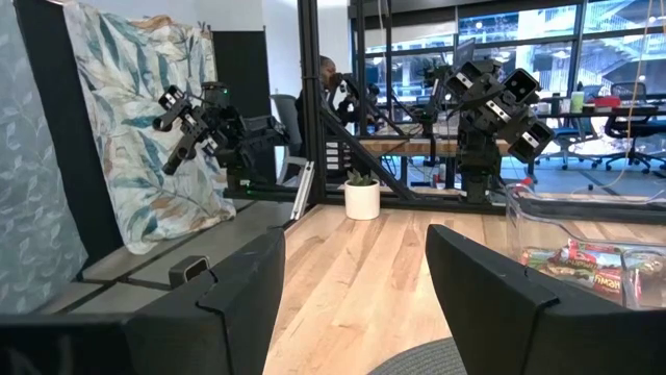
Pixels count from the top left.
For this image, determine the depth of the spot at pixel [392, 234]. 64.3 centimetres from the camera.
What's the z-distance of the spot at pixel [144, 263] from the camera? 233.0 centimetres.
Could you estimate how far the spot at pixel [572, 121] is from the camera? Roughly 375.2 centimetres from the viewpoint.
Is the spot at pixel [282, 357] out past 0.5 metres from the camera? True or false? false
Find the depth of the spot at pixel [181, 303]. Somewhere near 6.1 centimetres.
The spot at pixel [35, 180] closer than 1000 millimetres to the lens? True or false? false
